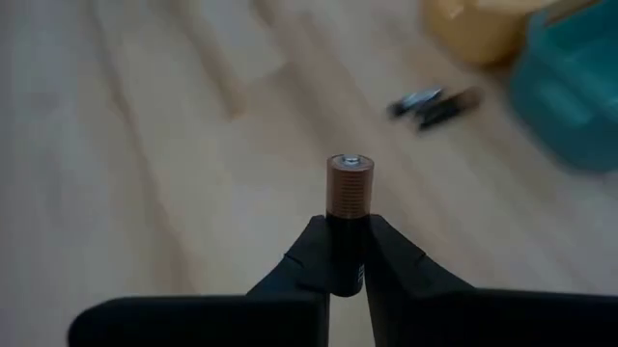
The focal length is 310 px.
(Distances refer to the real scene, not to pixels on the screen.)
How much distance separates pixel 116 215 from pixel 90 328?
0.214 metres

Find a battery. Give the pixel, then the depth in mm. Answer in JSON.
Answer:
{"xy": [349, 197], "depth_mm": 92}

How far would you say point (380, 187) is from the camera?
0.686 ft

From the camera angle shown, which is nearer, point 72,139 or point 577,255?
point 577,255

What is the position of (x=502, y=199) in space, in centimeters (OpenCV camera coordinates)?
(12.2, 1.5, 19.8)

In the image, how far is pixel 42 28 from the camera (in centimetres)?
31.2

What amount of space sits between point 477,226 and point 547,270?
0.043 metres

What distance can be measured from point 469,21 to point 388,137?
8.8 centimetres

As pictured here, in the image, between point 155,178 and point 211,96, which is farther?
point 211,96

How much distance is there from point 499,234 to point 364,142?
103 millimetres

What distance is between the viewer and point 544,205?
0.634 ft

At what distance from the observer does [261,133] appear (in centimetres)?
23.5

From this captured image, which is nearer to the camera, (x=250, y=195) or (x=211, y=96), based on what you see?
(x=250, y=195)

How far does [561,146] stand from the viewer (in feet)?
0.608

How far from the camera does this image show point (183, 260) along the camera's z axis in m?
0.202

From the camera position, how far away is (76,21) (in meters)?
0.311

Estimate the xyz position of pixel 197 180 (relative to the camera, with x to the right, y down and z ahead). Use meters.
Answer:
(-0.081, 0.004, 0.225)

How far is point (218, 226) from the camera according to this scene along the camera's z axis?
0.209 m
